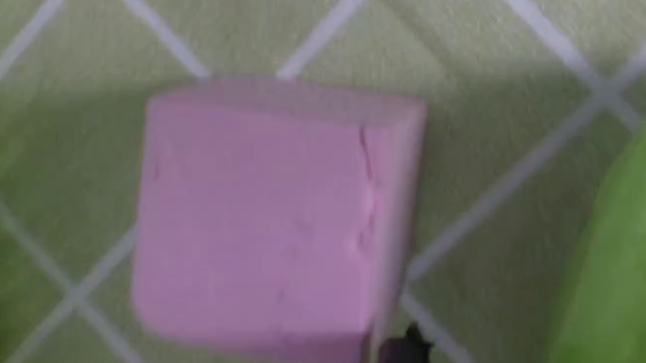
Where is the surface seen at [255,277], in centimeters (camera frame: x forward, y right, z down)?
(13.2, -1.0, 1.4)

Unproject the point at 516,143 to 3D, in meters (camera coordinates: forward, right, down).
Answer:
(0.154, 0.034, -0.007)

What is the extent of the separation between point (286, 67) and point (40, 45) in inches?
2.02

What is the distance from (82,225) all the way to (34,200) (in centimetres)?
1.2

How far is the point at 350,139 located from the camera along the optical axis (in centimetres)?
12.4

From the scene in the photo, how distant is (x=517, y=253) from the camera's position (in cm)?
15.7

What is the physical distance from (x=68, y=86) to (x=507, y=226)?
0.090 meters

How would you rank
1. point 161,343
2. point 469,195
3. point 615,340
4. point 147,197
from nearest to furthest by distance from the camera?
1. point 615,340
2. point 147,197
3. point 469,195
4. point 161,343

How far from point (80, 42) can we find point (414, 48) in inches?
2.62

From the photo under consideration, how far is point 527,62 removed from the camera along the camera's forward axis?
0.497 feet

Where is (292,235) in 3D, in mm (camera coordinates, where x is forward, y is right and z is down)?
(129, -4, 8)

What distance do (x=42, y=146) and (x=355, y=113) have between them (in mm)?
78

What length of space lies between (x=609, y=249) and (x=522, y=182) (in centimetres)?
3.9

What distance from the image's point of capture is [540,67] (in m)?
0.151

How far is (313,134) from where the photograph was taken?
0.125 meters

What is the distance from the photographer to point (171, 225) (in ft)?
0.440

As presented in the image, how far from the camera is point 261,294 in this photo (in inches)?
5.19

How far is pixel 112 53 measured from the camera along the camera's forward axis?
0.174 m

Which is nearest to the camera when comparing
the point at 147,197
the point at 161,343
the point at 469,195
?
the point at 147,197

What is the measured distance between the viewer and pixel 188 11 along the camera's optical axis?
168 millimetres

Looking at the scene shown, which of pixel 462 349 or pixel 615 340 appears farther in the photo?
pixel 462 349

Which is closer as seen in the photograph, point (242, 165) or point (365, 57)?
point (242, 165)

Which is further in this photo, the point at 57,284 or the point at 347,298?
the point at 57,284
